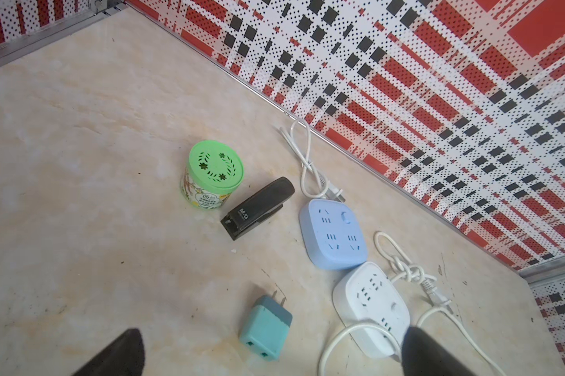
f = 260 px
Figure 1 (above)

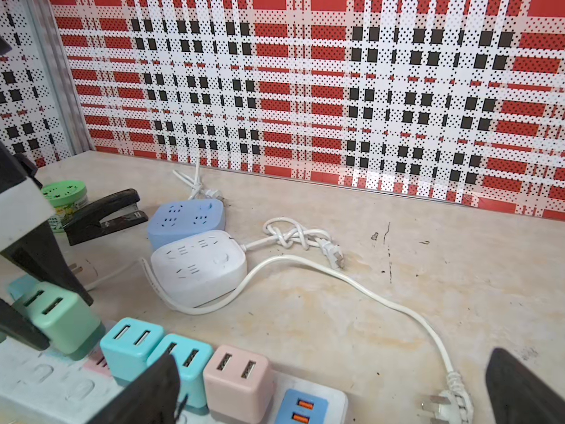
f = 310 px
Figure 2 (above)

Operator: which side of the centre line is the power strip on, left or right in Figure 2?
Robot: Left.
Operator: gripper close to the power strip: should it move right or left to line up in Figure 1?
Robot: Right.
